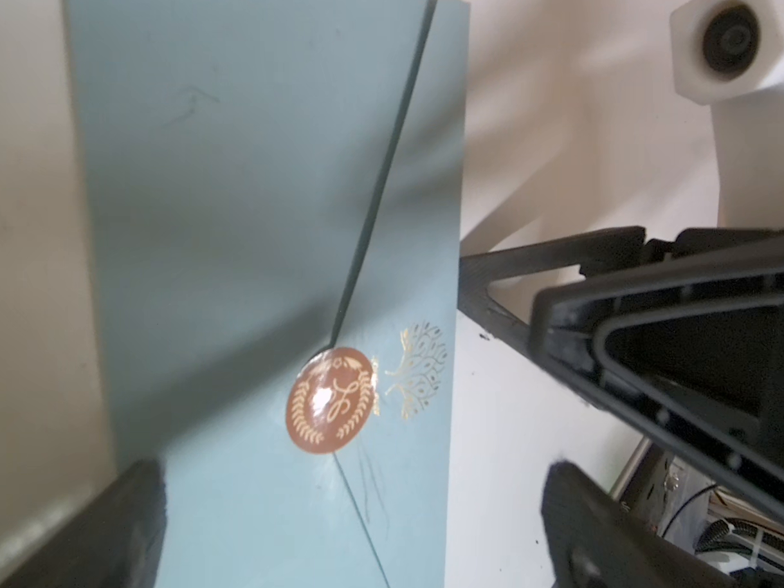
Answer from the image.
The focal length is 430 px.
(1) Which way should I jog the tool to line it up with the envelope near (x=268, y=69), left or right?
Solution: left
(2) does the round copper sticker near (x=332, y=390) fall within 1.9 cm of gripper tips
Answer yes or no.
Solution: No
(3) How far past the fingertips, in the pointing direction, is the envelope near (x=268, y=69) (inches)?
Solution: 1.7
